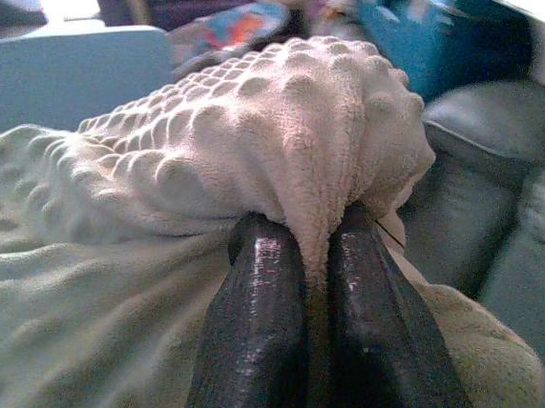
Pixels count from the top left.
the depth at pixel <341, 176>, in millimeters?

80 millimeters.

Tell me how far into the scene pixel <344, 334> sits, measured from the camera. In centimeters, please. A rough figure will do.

That's 6 centimeters.

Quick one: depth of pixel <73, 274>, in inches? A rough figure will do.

Close to 4 inches.

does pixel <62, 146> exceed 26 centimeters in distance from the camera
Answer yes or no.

no

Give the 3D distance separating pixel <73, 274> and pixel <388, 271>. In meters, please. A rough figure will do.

About 0.09 meters, straight-line.

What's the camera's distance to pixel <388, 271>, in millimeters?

Roughly 68 millimeters from the viewpoint.

